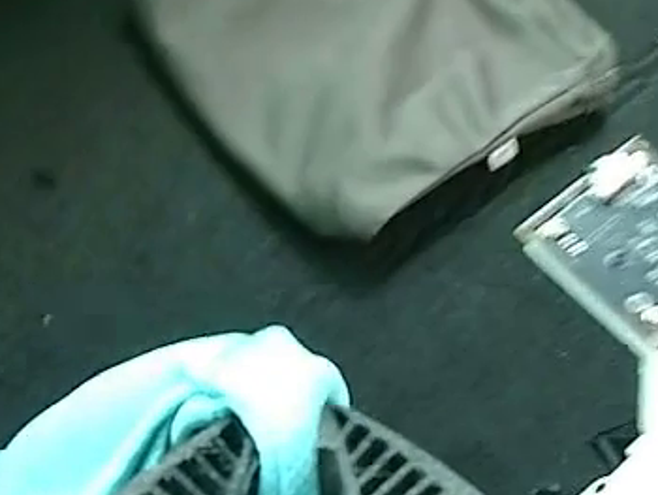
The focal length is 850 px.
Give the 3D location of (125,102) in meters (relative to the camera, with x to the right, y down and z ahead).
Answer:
(-0.095, -0.067, 0.411)

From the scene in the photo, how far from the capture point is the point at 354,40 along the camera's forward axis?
44.3 centimetres

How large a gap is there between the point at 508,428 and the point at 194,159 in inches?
7.28

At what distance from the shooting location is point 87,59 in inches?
16.61

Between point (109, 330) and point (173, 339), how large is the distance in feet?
0.084

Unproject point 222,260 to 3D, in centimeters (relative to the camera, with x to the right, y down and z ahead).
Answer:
(-4.6, 0.6, 37.2)

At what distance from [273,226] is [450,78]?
127 millimetres

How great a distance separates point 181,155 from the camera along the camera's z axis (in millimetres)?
398

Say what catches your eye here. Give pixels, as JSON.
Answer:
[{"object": "teal shirt", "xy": [29, 486]}]

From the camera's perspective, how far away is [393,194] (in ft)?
1.296

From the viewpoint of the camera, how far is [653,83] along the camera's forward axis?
45.4 centimetres

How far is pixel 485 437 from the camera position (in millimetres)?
341

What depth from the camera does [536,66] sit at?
0.447 m

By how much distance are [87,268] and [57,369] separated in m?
0.047

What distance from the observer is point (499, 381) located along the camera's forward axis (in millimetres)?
355
